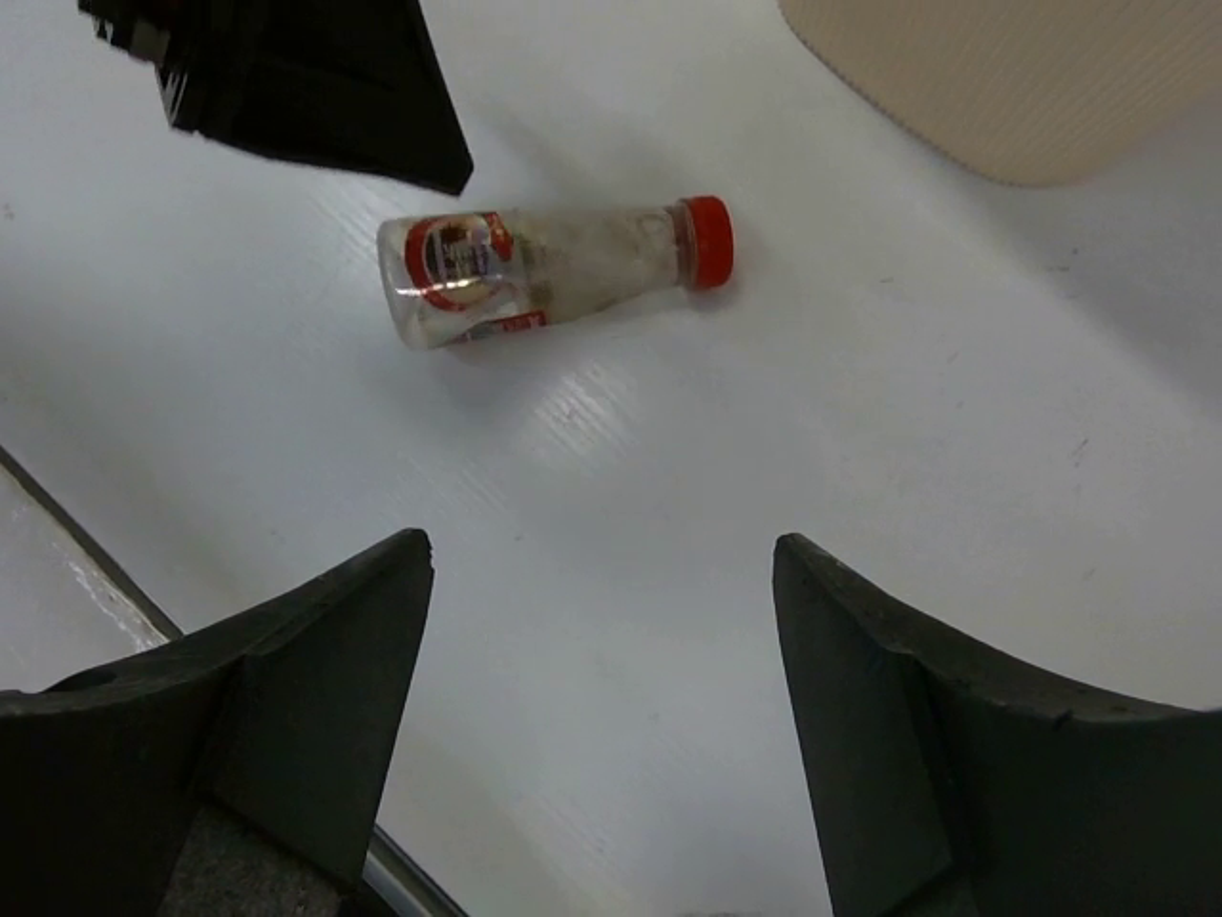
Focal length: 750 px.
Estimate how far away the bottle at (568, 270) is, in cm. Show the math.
Real size ~ 14.7 cm
Edge pixels: (385, 286), (731, 257)
Size in the image = sqrt((731 - 385)**2 + (286 - 257)**2) = 347 px
Depth = focal length * real size / size in the image = 750 * 14.7 / 347 = 31.8 cm
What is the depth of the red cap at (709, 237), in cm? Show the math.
Real size ~ 3.9 cm
Edge pixels: (705, 198), (715, 287)
Size in the image = sqrt((715 - 705)**2 + (287 - 198)**2) = 90 px
Depth = focal length * real size / size in the image = 750 * 3.9 / 90 = 32.5 cm
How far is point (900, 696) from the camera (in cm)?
8.1
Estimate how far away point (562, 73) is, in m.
0.368
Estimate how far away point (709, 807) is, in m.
0.324
